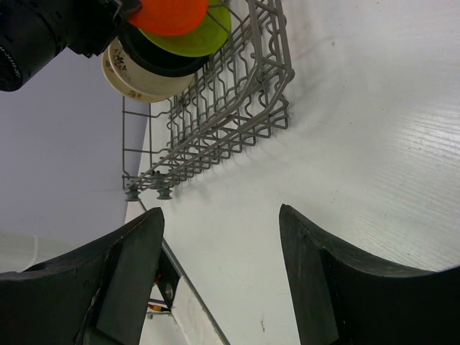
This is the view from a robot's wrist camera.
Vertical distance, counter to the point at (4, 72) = 0.252 metres.
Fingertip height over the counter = 0.144 metres.
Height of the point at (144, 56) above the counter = 0.106 metres.
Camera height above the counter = 0.225 metres.
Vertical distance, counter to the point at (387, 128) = 0.000 metres.
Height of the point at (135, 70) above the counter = 0.102 metres.
